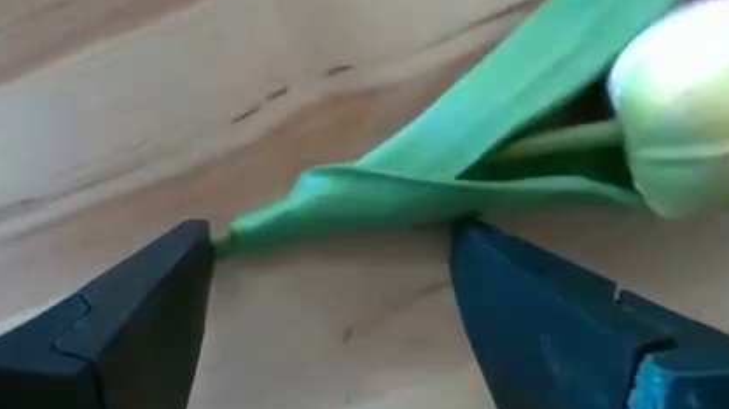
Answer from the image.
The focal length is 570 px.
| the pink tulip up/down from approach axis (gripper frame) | Up by 0.031 m |
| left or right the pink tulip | Right |
